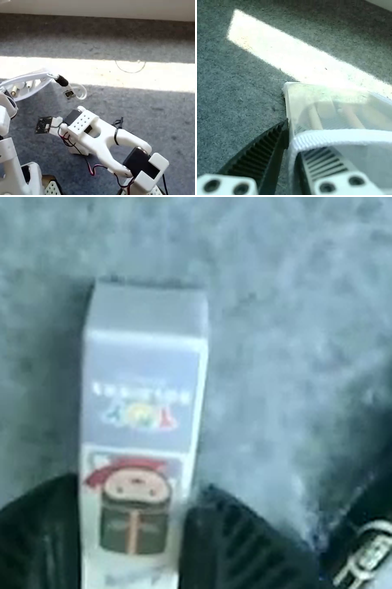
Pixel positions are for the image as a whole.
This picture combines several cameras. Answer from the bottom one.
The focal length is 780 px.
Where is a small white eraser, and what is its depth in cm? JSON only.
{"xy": [144, 385], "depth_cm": 9.8}
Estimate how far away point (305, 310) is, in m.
0.104
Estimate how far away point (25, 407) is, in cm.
11.9
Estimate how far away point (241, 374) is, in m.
0.111
